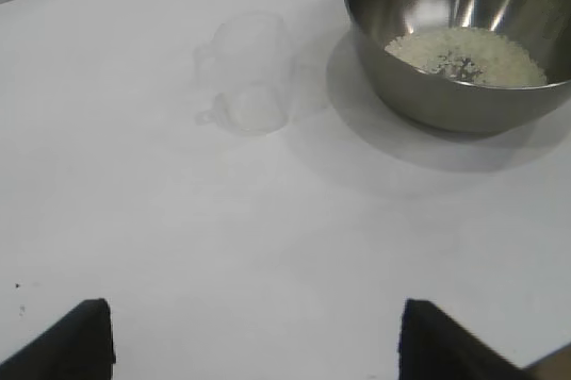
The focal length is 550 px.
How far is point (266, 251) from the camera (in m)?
0.399
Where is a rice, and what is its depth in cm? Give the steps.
Pixel: (468, 54)
Edges: (396, 38), (542, 70)
Span in pixels = √((542 - 396)² + (70 - 38)²) = 149 px
Actual span ≈ 12.8 cm
Distance from the camera = focal length · actual span / span in pixels = 550 · 12.8 / 149 = 47.2 cm
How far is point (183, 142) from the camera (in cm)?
46.3
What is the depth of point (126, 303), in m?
0.380
